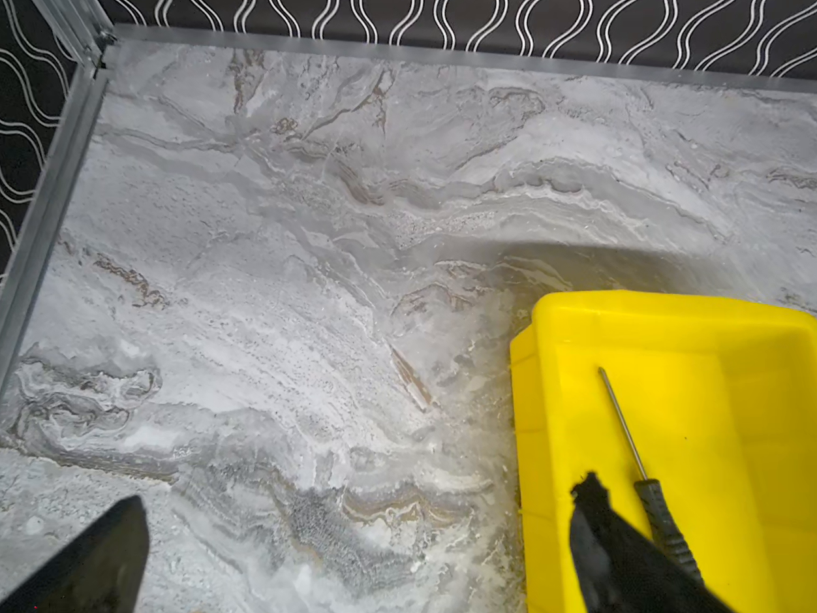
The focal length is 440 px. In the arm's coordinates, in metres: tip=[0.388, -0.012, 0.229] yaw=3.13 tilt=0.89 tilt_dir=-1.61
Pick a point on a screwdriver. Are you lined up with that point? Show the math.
Screwdriver: pixel (656, 506)
Going straight down, the gripper lands at: (355, 503)
Offset right in the image ~ 0.198 m
Offset up in the image ~ -0.002 m
Image right, in the arm's axes = (cos(yaw), sin(yaw)) = (cos(3.13), sin(3.13)) = (-1.000, 0.012)
Image up, in the arm's axes = (-sin(yaw), cos(yaw)) = (-0.012, -1.000)
Move = offset right * image right + offset up * image up = 0.198 * (-1.000, 0.012) + (-0.002) * (-0.012, -1.000) = (-0.198, 0.004) m
New position = tip + move = (0.388, -0.012) + (-0.198, 0.004) = (0.190, -0.008) m
Length of the move = sqrt((-0.198)**2 + 0.004**2) = 0.198 m
Lined up (within 0.02 m)? 0.198 >= 0.02, so no
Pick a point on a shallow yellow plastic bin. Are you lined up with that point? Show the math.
Shallow yellow plastic bin: pixel (725, 382)
Going straight down, the gripper lands at: (355, 503)
Offset right in the image ~ 0.277 m
Offset up in the image ~ 0.076 m
Image right, in the arm's axes = (cos(yaw), sin(yaw)) = (cos(3.13), sin(3.13)) = (-1.000, 0.012)
Image up, in the arm's axes = (-sin(yaw), cos(yaw)) = (-0.012, -1.000)
Move = offset right * image right + offset up * image up = 0.277 * (-1.000, 0.012) + 0.076 * (-0.012, -1.000) = (-0.278, -0.073) m
New position = tip + move = (0.388, -0.012) + (-0.278, -0.073) = (0.110, -0.085) m
Length of the move = sqrt((-0.278)**2 + (-0.073)**2) = 0.287 m
Lined up (within 0.02 m)? 0.287 >= 0.02, so no
